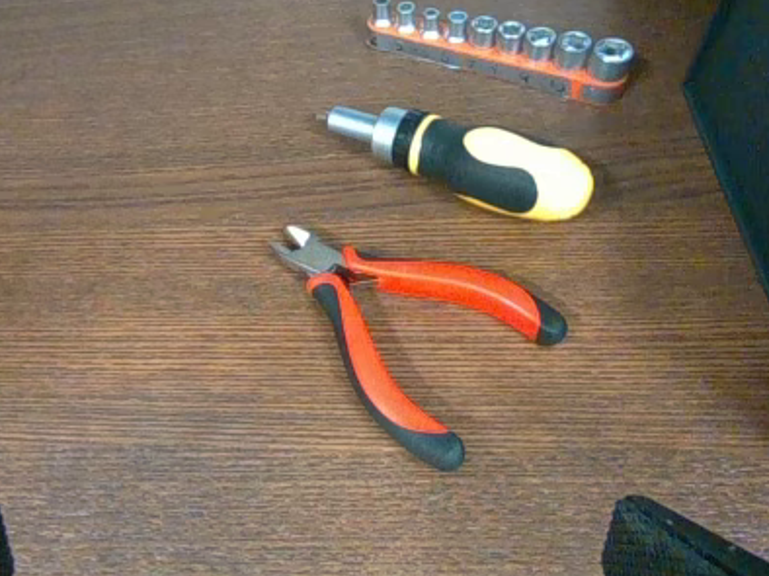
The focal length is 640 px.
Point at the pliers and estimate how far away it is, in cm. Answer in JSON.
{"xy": [451, 282], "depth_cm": 22.3}
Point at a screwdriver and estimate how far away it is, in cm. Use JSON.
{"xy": [526, 180], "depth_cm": 22.5}
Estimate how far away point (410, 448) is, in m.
0.197
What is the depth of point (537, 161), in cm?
22.4
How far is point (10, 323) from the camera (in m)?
0.250
